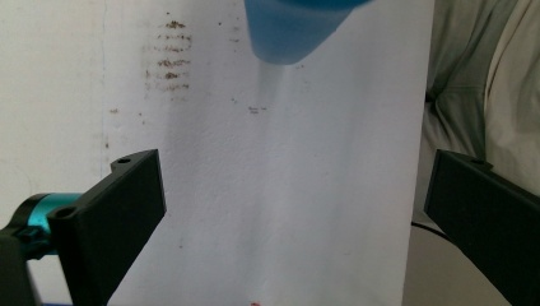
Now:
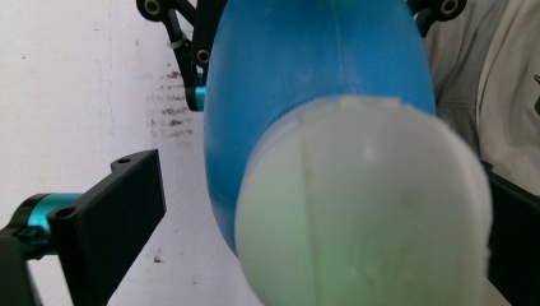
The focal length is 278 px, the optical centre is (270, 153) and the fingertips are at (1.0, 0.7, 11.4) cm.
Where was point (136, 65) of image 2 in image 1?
[133, 11]
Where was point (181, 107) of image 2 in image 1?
[178, 60]
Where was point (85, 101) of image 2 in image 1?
[77, 45]
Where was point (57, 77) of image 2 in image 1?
[48, 16]
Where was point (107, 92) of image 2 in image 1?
[100, 37]
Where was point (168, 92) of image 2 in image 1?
[166, 43]
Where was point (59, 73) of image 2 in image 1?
[49, 12]
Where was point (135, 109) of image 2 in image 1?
[129, 58]
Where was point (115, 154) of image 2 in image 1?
[105, 106]
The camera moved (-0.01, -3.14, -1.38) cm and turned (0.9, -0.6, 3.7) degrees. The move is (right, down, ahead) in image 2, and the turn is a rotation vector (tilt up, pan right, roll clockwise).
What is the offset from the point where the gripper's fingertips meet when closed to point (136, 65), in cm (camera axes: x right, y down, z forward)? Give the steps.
Match in image 1: (133, 11)
Lens distortion: small
Corrected for the turn = (133, 11) rotated by (-0.9, 0.6, -3.7) degrees = (129, 26)
Parallax in y = 26 - 65 = -39 px
Pixels from centre = 26 - 153 = -127 px
Depth = (focal length × move down - pixels from centre × move ahead) / parallax = (278 × (-3.14) - (-127) × (-1.38)) / (-39) = (-872.92 - 175.26) / (-39) = -1048.18 / (-39) = 26.9 cm
Right of the camera = (x - centre x) × depth / focal length = (136 - 270) × 26.9 / 278 = -13.0 cm
Down from the camera = (y - centre y) × depth / focal length = (65 - 153) × 26.9 / 278 = -8.5 cm
From the fingertips = (right, down, depth) - fingertips = (-13.0, -8.5, 26.9) - (1.0, 0.7, 11.4) = (-14.0, -9.2, 15.5) cm
Between the fingers? no
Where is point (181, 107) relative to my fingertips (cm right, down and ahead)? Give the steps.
Match in image 1: (178, 60)
Lens distortion: small
Corrected for the turn = (178, 60) rotated by (-0.9, 0.6, -3.7) degrees = (176, 71)
Parallax in y = 71 - 107 = -36 px
Pixels from centre = 71 - 153 = -82 px
Depth = (focal length × move down - pixels from centre × move ahead) / parallax = (278 × (-3.14) - (-82) × (-1.38)) / (-36) = (-872.92 - 113.16) / (-36) = -986.08 / (-36) = 27.4 cm
Right of the camera = (x - centre x) × depth / focal length = (181 - 270) × 27.4 / 278 = -8.8 cm
Down from the camera = (y - centre y) × depth / focal length = (107 - 153) × 27.4 / 278 = -4.5 cm
From the fingertips = (right, down, depth) - fingertips = (-8.8, -4.5, 27.4) - (1.0, 0.7, 11.4) = (-9.8, -5.2, 16.0) cm
Between the fingers? no
